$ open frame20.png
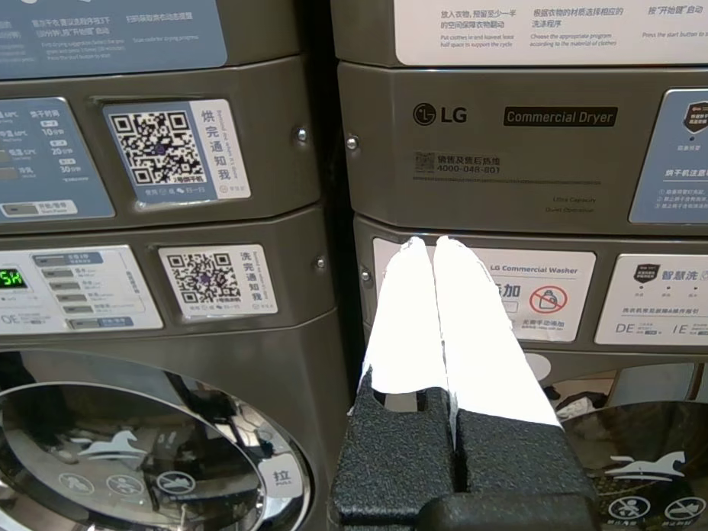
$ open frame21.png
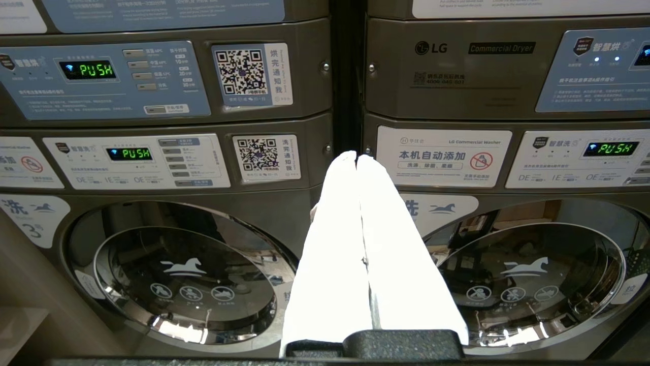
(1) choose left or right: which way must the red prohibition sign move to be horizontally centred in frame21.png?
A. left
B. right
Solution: B. right
